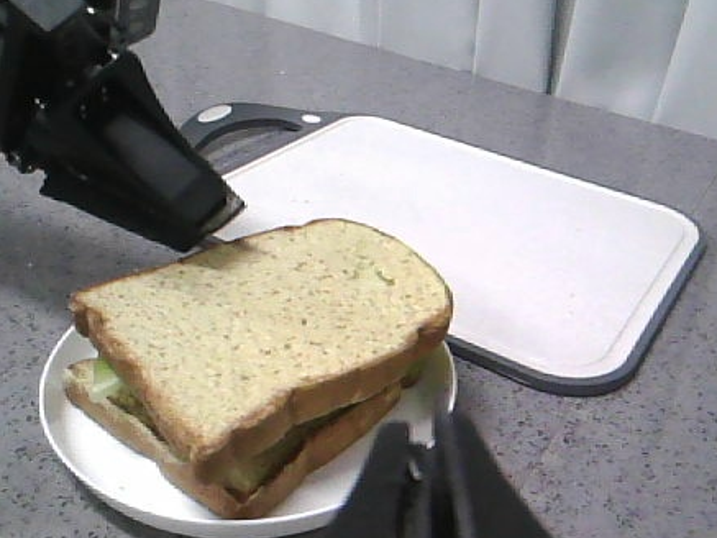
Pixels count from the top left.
* **shallower of the point at (x=404, y=463) and the point at (x=54, y=410):** The point at (x=404, y=463).
* **camera-to-point at (x=440, y=100) distance:** 74.4cm.
* **the point at (x=666, y=127) range from camera:** 72.8cm.
* **sensor-to-point at (x=299, y=509) distance:** 32.3cm.
